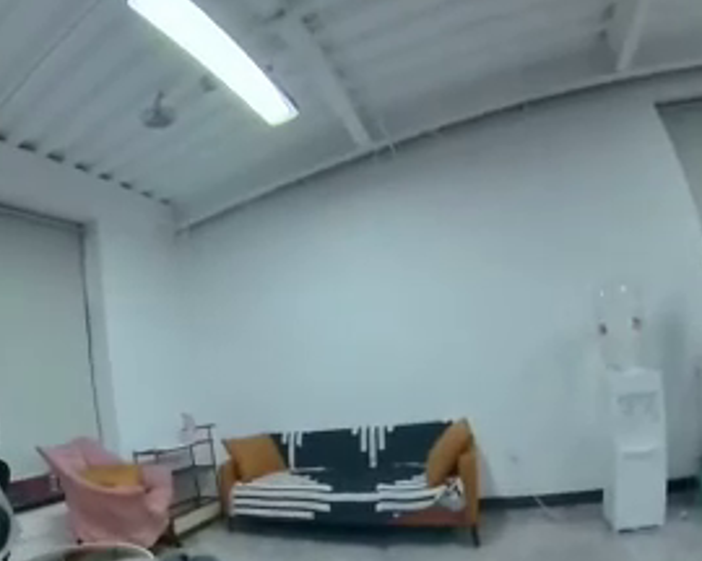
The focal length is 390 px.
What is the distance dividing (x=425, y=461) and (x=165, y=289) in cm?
257.7

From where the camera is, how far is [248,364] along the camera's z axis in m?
3.234

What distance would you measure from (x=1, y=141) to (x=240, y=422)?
2.940m

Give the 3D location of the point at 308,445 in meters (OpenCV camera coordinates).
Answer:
(-0.282, 1.290, 2.928)

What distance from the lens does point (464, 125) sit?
3.148 m

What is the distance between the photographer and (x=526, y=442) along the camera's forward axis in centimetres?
263.9

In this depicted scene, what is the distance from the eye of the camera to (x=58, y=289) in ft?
7.756

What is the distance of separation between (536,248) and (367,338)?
135.9 cm

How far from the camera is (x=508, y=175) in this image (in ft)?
9.857

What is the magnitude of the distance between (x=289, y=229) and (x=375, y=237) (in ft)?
2.386

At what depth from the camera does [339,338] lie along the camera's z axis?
3.107 m

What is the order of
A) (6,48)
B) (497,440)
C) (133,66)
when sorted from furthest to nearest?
(497,440), (133,66), (6,48)

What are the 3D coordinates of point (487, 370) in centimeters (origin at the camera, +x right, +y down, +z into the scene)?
(96.8, 58.9, 280.6)

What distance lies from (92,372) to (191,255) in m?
1.528

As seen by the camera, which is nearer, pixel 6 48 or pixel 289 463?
pixel 6 48

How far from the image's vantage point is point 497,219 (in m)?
2.974

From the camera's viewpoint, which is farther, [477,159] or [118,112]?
[477,159]

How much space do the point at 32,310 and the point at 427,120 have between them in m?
3.202

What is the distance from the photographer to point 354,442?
2.849 m

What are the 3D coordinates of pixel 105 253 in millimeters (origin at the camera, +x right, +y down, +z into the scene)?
(-1866, -285, 2651)

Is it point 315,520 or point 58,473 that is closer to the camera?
point 58,473

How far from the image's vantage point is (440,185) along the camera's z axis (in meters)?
3.122

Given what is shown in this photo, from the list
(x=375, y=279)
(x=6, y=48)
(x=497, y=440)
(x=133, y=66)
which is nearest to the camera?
(x=6, y=48)
